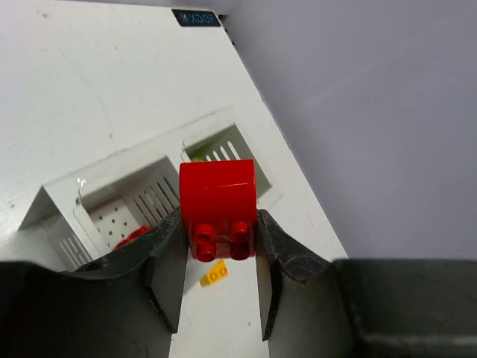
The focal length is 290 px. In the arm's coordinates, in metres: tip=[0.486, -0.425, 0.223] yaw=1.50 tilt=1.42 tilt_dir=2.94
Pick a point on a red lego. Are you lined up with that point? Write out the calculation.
Red lego: at (218, 189)
Spot straight below the gripper: (222, 214)
Offset right in the image ≈ -0.017 m
Offset up in the image ≈ 0.001 m
Image right, in the arm's axes = (cos(yaw), sin(yaw)) = (cos(1.50), sin(1.50)) = (0.071, 0.997)
Image up, in the arm's axes = (-sin(yaw), cos(yaw)) = (-0.997, 0.071)
Move = offset right * image right + offset up * image up = -0.017 * (0.071, 0.997) + 0.001 * (-0.997, 0.071) = (-0.002, -0.017) m
Target = tip + move = (0.486, -0.425) + (-0.002, -0.017) = (0.484, -0.442) m
Distance to move = sqrt((-0.002)^2 + (-0.017)^2) = 0.017 m
Lined up (within 0.02 m)? 0.017 < 0.02, so yes
